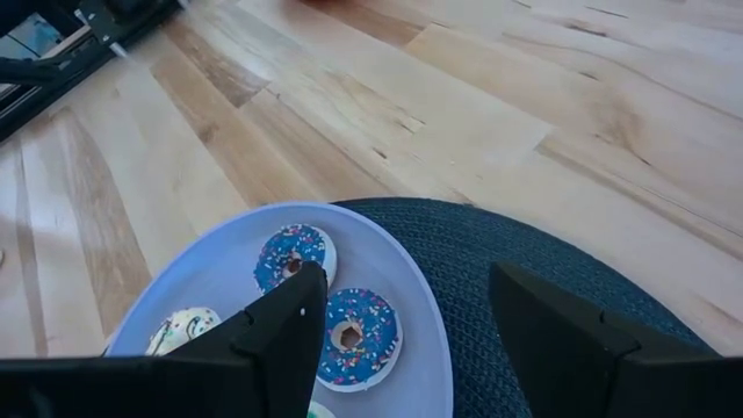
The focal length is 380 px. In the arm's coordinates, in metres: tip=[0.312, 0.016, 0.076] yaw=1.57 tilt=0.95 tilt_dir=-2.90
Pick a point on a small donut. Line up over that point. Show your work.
Small donut: at (300, 243)
Where the gripper would land: (443, 327)
Error right in the image ~ -0.075 m
Error up in the image ~ 0.054 m
Image right, in the arm's axes = (cos(yaw), sin(yaw)) = (cos(1.57), sin(1.57)) = (0.001, 1.000)
Image up, in the arm's axes = (-sin(yaw), cos(yaw)) = (-1.000, 0.001)
Move = error right * image right + error up * image up = -0.075 * (0.001, 1.000) + 0.054 * (-1.000, 0.001) = (-0.054, -0.075) m
Target = tip + move = (0.312, 0.016) + (-0.054, -0.075) = (0.258, -0.059) m
Distance to move = sqrt((-0.054)**2 + (-0.075)**2) = 0.092 m
Lined up before the move (within 0.02 m)? 0.092 >= 0.02, so no
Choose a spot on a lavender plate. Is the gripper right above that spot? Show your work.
Lavender plate: at (204, 279)
Where the gripper would land: (443, 327)
Error right in the image ~ -0.147 m
Error up in the image ~ 0.045 m
Image right, in the arm's axes = (cos(yaw), sin(yaw)) = (cos(1.57), sin(1.57)) = (0.001, 1.000)
Image up, in the arm's axes = (-sin(yaw), cos(yaw)) = (-1.000, 0.001)
Move = error right * image right + error up * image up = -0.147 * (0.001, 1.000) + 0.045 * (-1.000, 0.001) = (-0.045, -0.147) m
Target = tip + move = (0.312, 0.016) + (-0.045, -0.147) = (0.267, -0.131) m
Distance to move = sqrt((-0.045)**2 + (-0.147)**2) = 0.154 m
Lined up (within 0.02 m)? 0.154 >= 0.02, so no
